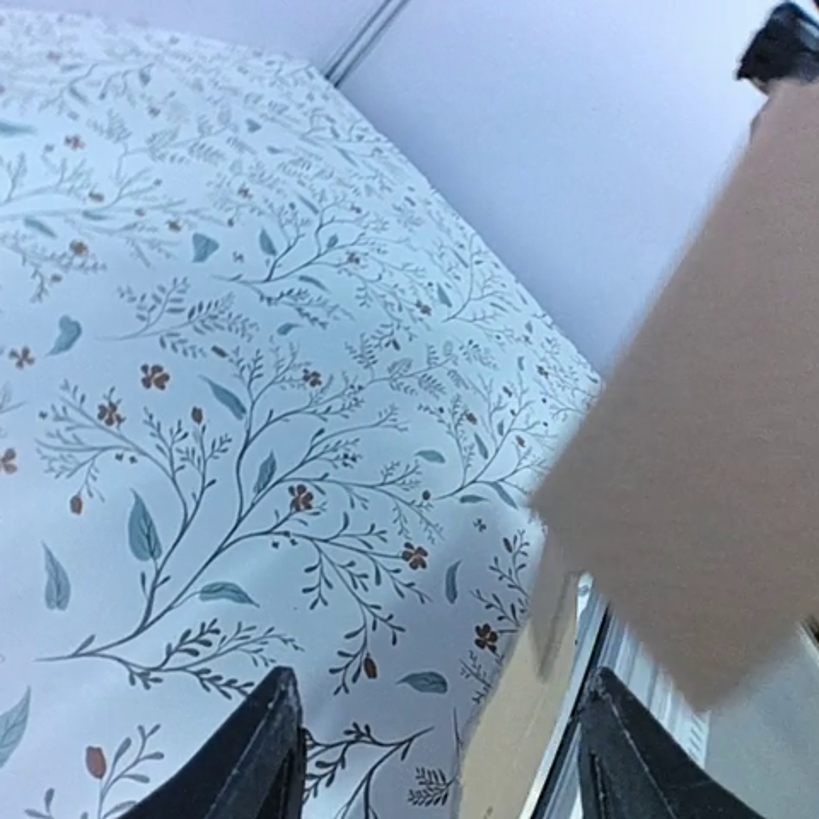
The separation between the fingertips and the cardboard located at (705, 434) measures 8.2 cm.
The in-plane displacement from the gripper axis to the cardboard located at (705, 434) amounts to 6.1 cm right and 2.7 cm up.
